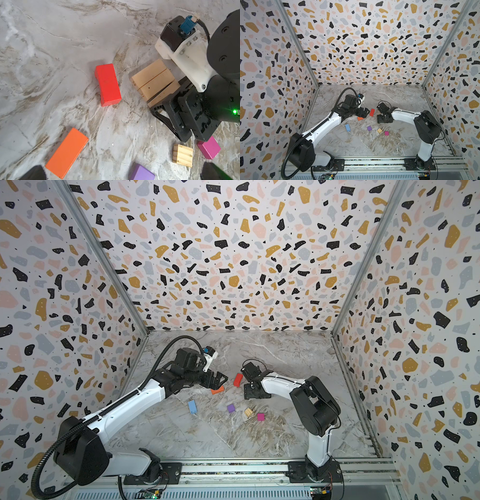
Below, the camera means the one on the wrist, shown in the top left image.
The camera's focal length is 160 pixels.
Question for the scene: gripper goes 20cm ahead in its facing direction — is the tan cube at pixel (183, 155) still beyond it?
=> no
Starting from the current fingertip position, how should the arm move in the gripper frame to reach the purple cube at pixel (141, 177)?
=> The fingertips need to go 2.7cm right, 14.8cm down and 10.1cm forward.
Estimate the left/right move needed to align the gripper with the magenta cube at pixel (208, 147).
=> It's 15.5cm right.
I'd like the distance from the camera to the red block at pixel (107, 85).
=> 26.5cm, roughly.
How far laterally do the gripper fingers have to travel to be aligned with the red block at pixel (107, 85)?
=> From here, 2.5cm left.
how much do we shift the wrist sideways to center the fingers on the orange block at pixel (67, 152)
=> Close to 8.1cm left.
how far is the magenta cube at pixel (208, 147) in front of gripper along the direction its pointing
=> 15.2cm in the pointing direction.
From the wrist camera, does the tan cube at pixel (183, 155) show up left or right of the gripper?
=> I'm going with right.
